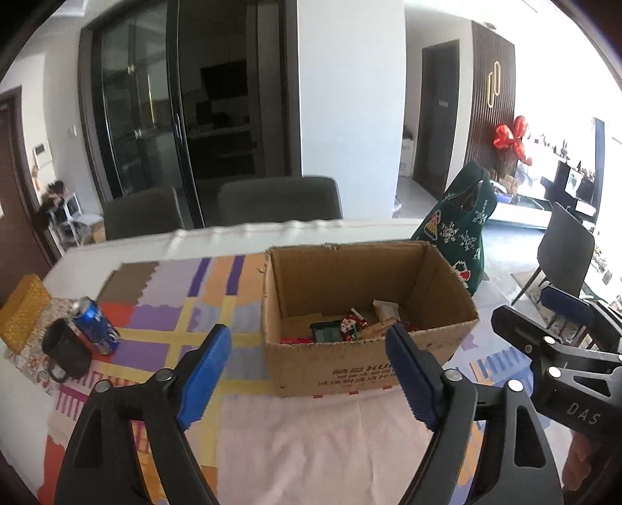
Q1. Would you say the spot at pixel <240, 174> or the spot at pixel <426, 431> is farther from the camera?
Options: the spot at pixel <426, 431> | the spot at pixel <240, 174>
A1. the spot at pixel <240, 174>

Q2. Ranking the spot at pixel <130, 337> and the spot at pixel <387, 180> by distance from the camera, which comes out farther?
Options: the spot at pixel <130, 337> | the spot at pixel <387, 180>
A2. the spot at pixel <387, 180>

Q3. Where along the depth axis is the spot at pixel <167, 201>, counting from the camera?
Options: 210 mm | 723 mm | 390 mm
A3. 723 mm

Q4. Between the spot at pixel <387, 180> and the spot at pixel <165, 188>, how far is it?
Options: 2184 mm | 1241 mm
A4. 1241 mm

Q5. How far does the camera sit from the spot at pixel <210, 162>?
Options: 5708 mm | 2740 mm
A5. 2740 mm

